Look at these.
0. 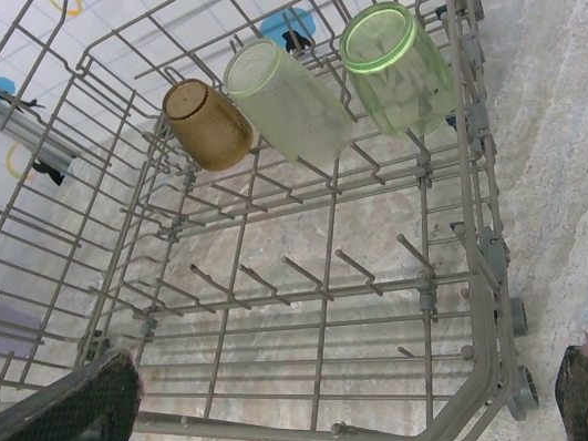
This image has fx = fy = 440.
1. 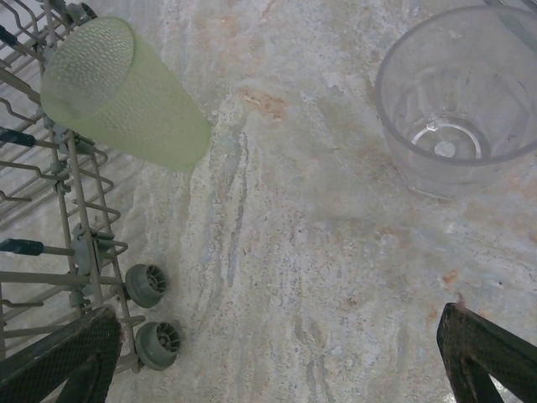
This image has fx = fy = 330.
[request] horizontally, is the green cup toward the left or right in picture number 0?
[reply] right
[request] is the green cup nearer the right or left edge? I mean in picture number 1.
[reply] left
